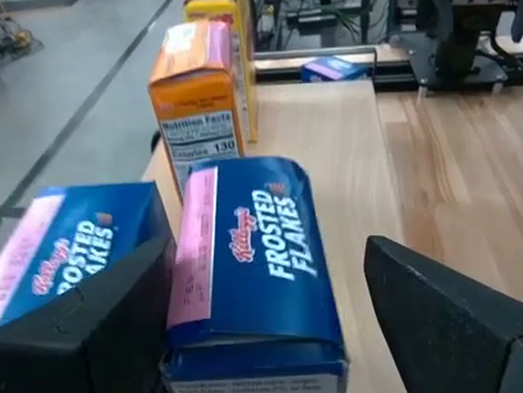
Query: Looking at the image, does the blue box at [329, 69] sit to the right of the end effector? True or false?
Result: True.
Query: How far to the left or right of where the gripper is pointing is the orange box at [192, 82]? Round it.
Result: 3 cm to the left.
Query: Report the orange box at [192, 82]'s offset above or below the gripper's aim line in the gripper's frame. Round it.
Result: 3 cm up.
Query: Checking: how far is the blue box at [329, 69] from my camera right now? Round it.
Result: About 50 cm.
